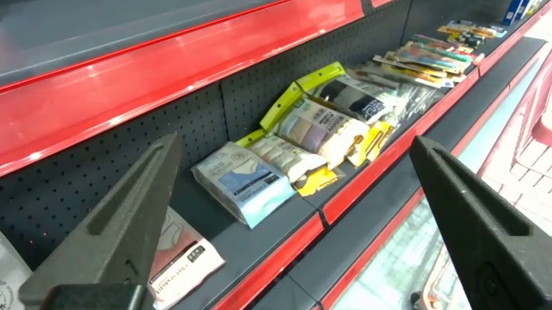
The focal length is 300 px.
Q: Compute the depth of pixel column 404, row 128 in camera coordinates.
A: 793 mm, roughly.
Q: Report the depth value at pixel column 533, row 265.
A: Close to 73 mm.
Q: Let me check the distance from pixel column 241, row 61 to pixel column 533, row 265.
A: My estimate is 224 mm.
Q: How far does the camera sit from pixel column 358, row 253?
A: Approximately 951 mm.
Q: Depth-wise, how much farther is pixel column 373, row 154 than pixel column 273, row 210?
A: Just about 99 mm.
